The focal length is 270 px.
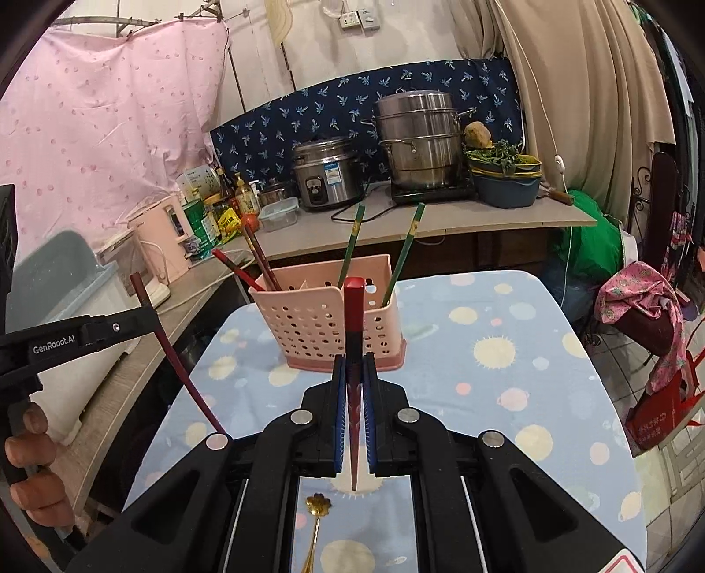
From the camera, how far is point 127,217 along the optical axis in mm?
666

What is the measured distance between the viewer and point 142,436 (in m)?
0.529

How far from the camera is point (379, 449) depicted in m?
0.066

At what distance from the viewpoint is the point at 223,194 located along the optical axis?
3.529 ft

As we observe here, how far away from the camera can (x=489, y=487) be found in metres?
0.047

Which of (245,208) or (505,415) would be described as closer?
(505,415)

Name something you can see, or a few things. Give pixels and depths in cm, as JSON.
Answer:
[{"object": "brighter red chopstick", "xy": [354, 318], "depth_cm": 9.7}]

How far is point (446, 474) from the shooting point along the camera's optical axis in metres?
0.051

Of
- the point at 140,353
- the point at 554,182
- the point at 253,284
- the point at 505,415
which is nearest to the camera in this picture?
the point at 505,415

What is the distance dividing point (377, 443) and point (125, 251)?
0.918 metres

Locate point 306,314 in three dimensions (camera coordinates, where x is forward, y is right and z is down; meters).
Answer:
(0.336, -0.060, 0.022)

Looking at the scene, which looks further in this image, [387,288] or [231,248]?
[231,248]

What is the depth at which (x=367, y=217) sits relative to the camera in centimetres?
81.9

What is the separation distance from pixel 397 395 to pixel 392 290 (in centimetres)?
24.8

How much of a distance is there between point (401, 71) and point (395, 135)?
0.453 m

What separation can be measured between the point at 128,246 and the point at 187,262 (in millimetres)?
216

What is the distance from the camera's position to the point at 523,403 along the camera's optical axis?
0.264 meters

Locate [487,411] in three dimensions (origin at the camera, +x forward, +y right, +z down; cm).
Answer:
(27.2, 15.5, 13.5)
